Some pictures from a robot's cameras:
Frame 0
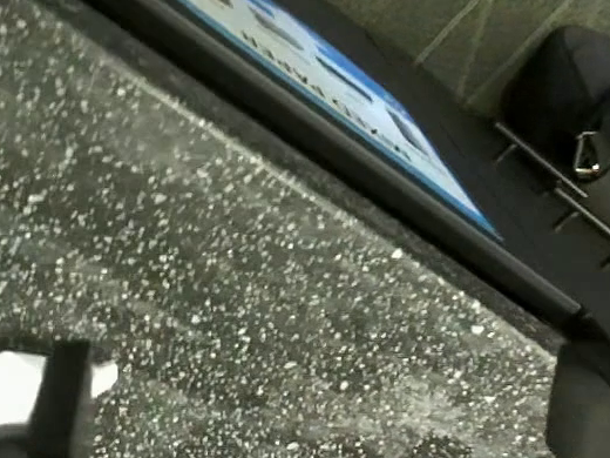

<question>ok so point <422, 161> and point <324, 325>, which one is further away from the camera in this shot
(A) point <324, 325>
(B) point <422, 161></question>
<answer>B</answer>
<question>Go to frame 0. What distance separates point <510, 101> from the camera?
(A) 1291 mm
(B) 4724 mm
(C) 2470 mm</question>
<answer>A</answer>
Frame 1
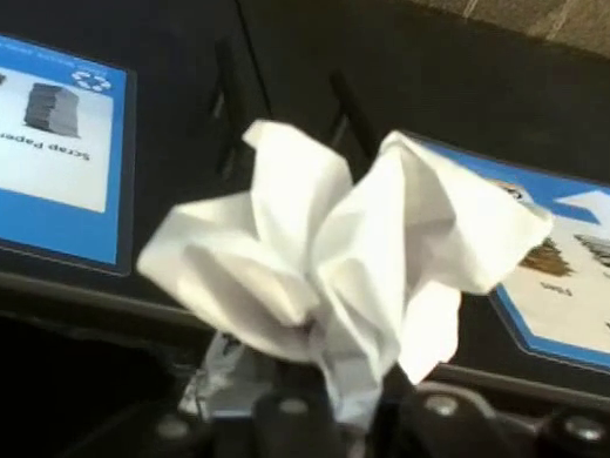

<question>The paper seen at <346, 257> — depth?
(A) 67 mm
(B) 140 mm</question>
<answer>B</answer>
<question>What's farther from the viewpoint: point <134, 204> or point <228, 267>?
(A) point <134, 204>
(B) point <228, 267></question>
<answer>A</answer>
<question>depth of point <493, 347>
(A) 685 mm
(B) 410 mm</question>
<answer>B</answer>
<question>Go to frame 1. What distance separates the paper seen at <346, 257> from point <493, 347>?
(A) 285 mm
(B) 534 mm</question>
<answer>A</answer>
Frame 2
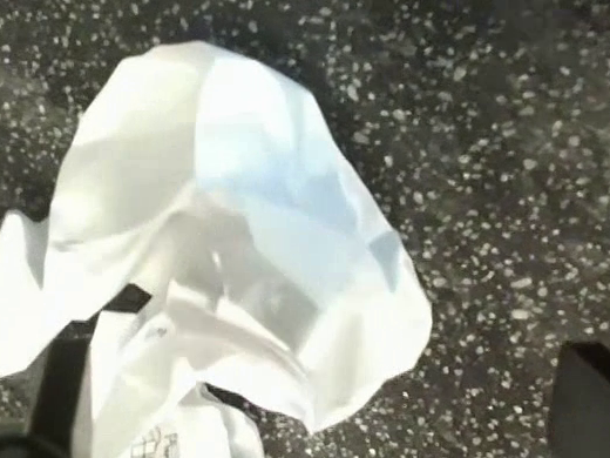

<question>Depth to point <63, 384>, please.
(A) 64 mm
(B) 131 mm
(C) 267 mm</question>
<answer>B</answer>
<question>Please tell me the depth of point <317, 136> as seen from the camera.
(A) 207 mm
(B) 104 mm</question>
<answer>A</answer>
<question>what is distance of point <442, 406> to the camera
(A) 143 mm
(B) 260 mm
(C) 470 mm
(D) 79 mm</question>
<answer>B</answer>
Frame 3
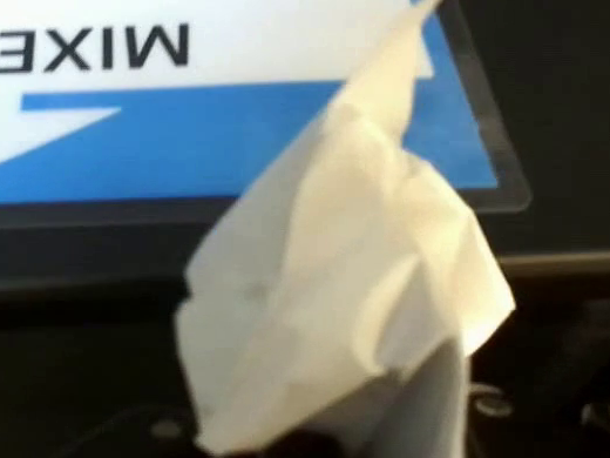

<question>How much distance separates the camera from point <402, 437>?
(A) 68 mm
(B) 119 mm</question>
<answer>B</answer>
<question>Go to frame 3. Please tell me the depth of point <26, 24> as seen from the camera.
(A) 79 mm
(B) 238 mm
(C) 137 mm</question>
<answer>B</answer>
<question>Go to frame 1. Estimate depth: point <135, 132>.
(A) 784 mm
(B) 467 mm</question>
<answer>B</answer>
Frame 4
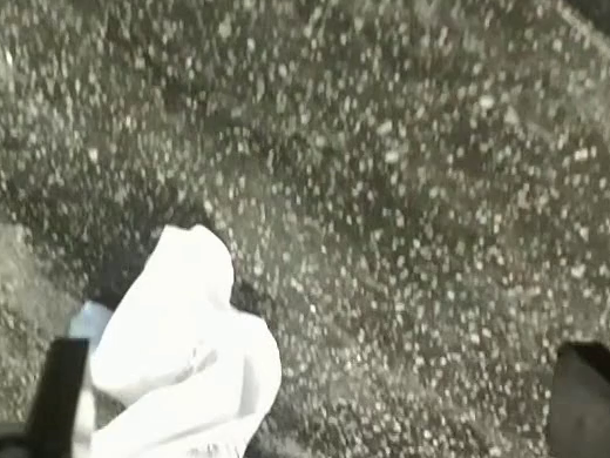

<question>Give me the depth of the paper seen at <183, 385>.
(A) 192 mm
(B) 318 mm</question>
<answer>B</answer>
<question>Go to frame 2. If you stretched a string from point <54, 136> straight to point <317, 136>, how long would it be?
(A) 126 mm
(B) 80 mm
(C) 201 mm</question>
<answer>B</answer>
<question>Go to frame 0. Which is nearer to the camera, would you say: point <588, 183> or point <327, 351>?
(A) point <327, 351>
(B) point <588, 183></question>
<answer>A</answer>
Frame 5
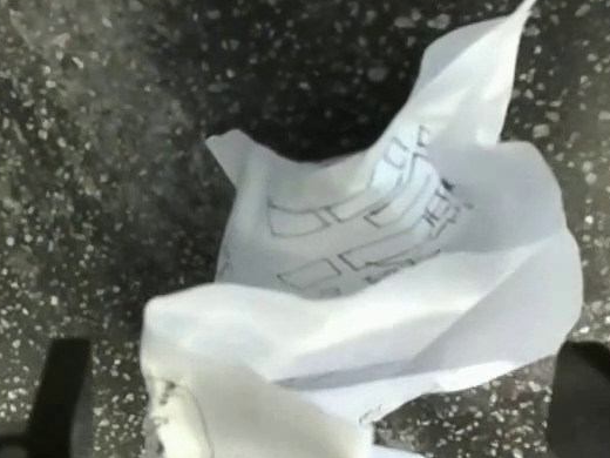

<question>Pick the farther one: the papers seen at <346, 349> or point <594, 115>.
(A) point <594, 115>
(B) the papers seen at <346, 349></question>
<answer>A</answer>
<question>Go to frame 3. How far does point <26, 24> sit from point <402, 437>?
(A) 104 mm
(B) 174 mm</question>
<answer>B</answer>
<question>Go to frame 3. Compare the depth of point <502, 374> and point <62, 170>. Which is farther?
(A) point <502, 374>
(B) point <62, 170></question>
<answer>A</answer>
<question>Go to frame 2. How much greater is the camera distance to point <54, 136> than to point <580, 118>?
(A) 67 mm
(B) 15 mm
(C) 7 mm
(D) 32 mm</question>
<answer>D</answer>
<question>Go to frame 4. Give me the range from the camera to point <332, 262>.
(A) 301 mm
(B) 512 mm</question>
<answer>A</answer>
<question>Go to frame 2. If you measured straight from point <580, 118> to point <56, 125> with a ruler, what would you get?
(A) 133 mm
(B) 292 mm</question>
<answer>A</answer>
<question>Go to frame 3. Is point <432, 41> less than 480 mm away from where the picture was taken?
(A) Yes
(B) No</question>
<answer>A</answer>
